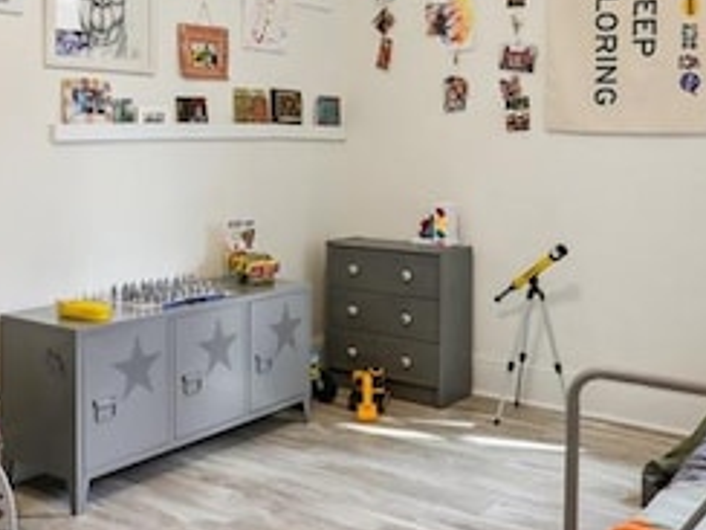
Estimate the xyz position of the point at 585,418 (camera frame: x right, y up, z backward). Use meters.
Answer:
(0.98, -0.63, -4.13)

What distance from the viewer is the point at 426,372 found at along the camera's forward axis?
166 inches

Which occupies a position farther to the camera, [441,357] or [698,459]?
[441,357]

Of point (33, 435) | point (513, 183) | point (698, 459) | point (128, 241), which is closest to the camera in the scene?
point (698, 459)

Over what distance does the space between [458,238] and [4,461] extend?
87.4 inches

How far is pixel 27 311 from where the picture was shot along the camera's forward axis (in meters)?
3.21

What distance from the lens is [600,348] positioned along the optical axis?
411 cm

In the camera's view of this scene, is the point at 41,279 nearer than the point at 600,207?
Yes

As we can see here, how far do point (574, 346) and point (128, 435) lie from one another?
78.5 inches

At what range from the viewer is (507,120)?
423 cm

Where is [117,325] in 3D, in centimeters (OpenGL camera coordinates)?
(-77, -19, -305)

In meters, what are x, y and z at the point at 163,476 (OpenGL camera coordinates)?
(-0.66, -0.72, -3.31)

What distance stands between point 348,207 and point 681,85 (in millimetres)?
1720

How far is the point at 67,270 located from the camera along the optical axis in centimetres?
337

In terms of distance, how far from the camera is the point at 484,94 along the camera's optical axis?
169 inches

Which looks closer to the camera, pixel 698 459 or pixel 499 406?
pixel 698 459

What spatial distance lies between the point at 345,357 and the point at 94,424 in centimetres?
162

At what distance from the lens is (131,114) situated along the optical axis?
356cm

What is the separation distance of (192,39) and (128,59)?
38 centimetres

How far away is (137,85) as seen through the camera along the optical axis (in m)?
3.59

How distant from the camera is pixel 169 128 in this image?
12.2 feet

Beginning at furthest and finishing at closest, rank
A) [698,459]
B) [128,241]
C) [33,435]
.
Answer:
[128,241], [33,435], [698,459]

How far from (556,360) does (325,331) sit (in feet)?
3.51
